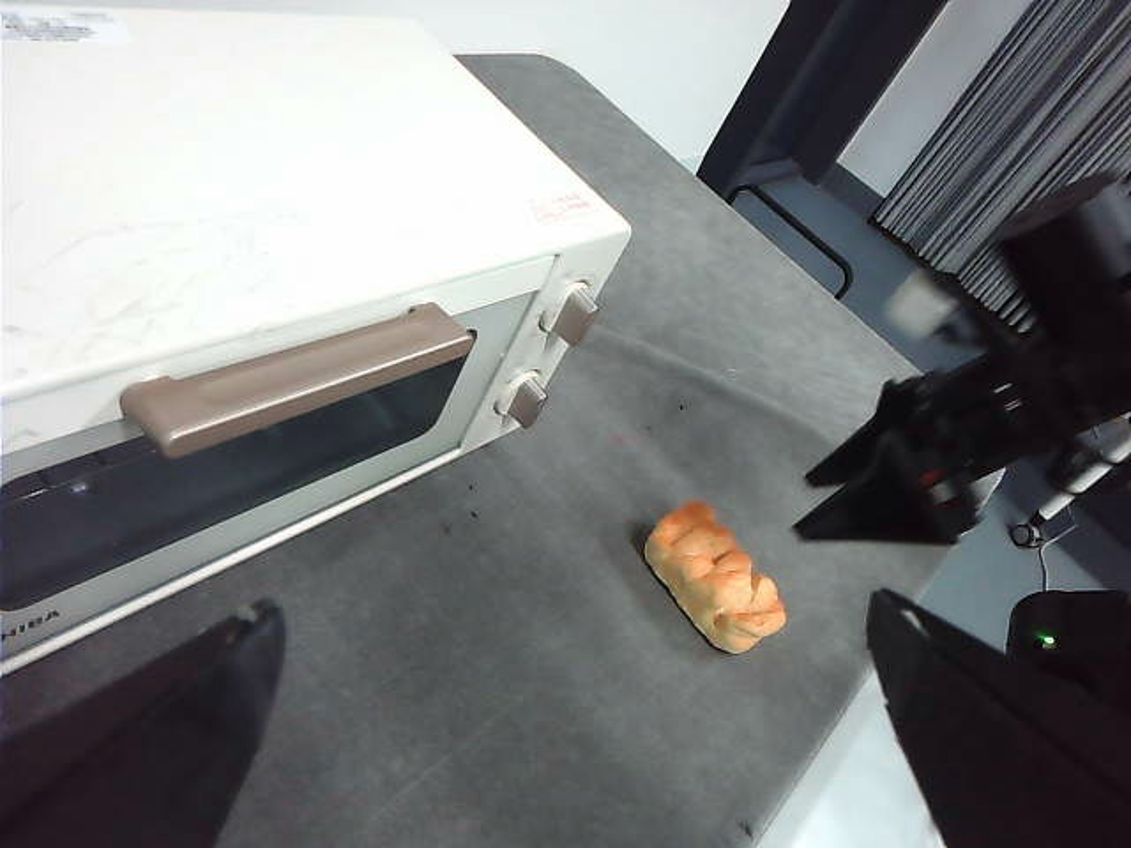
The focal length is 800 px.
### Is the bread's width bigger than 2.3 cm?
Yes.

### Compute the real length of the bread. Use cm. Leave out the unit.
10.3

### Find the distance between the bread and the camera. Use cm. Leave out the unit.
52.2

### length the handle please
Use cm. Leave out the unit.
13.5

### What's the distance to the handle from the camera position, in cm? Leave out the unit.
26.6

